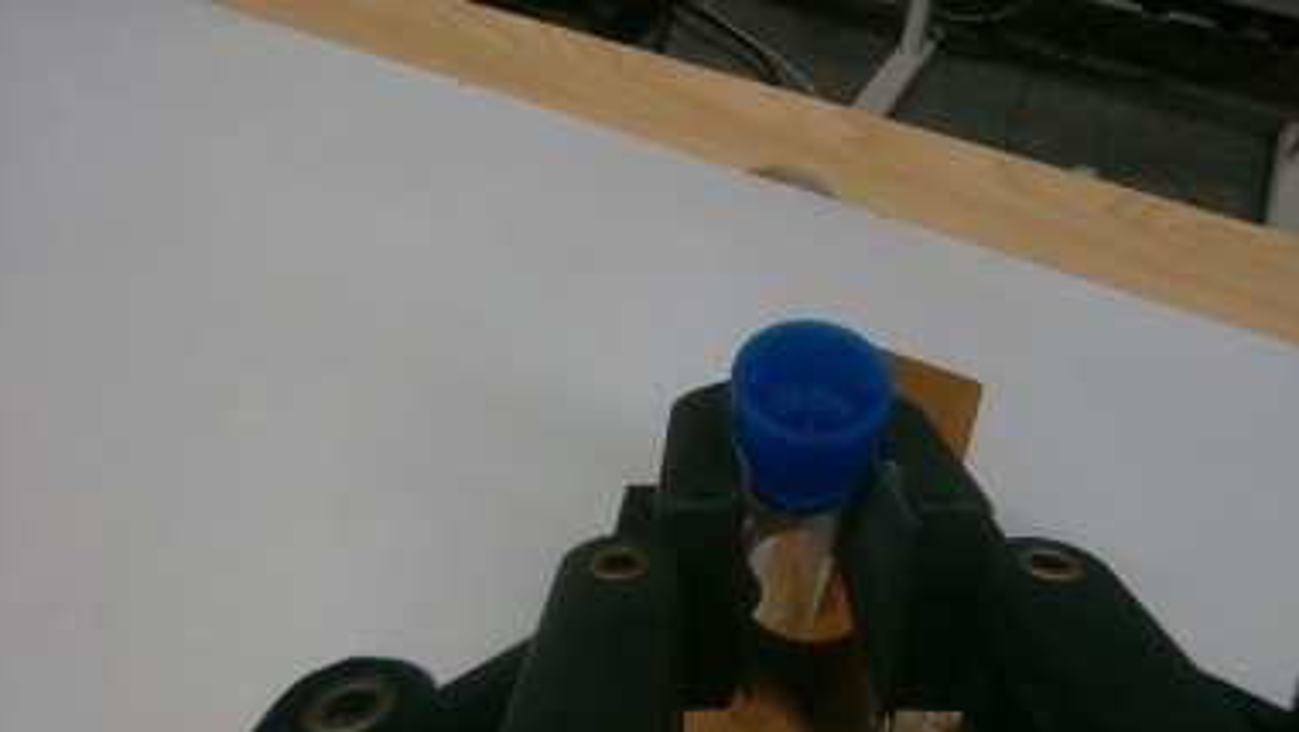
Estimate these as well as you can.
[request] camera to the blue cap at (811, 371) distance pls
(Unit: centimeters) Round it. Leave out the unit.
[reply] 8
